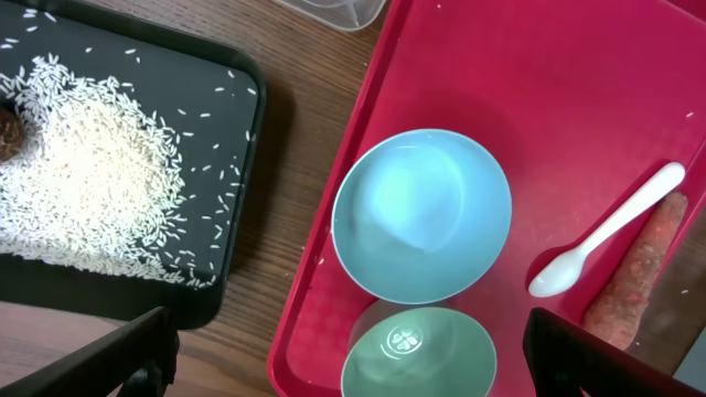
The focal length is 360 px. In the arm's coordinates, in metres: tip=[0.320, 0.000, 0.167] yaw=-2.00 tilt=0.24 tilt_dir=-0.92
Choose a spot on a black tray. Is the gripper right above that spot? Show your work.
Black tray: at (38, 285)
Going straight down, the gripper lands at: (326, 191)
Offset right in the picture ≈ -0.199 m
Offset up in the picture ≈ -0.061 m
Picture right, in the arm's axes = (cos(yaw), sin(yaw)) = (cos(-2.00), sin(-2.00)) = (-0.416, -0.909)
Picture up, in the arm's axes = (-sin(yaw), cos(yaw)) = (0.909, -0.416)
Move = offset right × picture right + offset up × picture up = -0.199 × (-0.416, -0.909) + (-0.061) × (0.909, -0.416) = (0.027, 0.206) m
New position = tip + move = (0.320, 0.000) + (0.027, 0.206) = (0.347, 0.206) m
Distance to move = √(0.027² + 0.206²) = 0.208 m
Lined up (within 0.02 m)? 0.208 ≥ 0.02, so no
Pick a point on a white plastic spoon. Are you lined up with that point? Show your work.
White plastic spoon: at (557, 276)
Going straight down, the gripper lands at: (326, 191)
Offset right in the picture ≈ 0.196 m
Offset up in the picture ≈ -0.079 m
Picture right, in the arm's axes = (cos(yaw), sin(yaw)) = (cos(-2.00), sin(-2.00)) = (-0.416, -0.909)
Picture up, in the arm's axes = (-sin(yaw), cos(yaw)) = (0.909, -0.416)
Move = offset right × picture right + offset up × picture up = 0.196 × (-0.416, -0.909) + (-0.079) × (0.909, -0.416) = (-0.153, -0.145) m
New position = tip + move = (0.320, 0.000) + (-0.153, -0.145) = (0.167, -0.145) m
Distance to move = √((-0.153)² + (-0.145)²) = 0.211 m
Lined up (within 0.02 m)? 0.211 ≥ 0.02, so no
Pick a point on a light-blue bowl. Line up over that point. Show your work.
Light-blue bowl: at (423, 207)
Going straight down, the gripper lands at: (326, 191)
Offset right in the picture ≈ 0.075 m
Offset up in the picture ≈ -0.016 m
Picture right, in the arm's axes = (cos(yaw), sin(yaw)) = (cos(-2.00), sin(-2.00)) = (-0.416, -0.909)
Picture up, in the arm's axes = (-sin(yaw), cos(yaw)) = (0.909, -0.416)
Move = offset right × picture right + offset up × picture up = 0.075 × (-0.416, -0.909) + (-0.016) × (0.909, -0.416) = (-0.046, -0.062) m
New position = tip + move = (0.320, 0.000) + (-0.046, -0.062) = (0.274, -0.062) m
Distance to move = √((-0.046)² + (-0.062)²) = 0.077 m
Lined up already (within 0.02 m)? 0.077 ≥ 0.02, so no
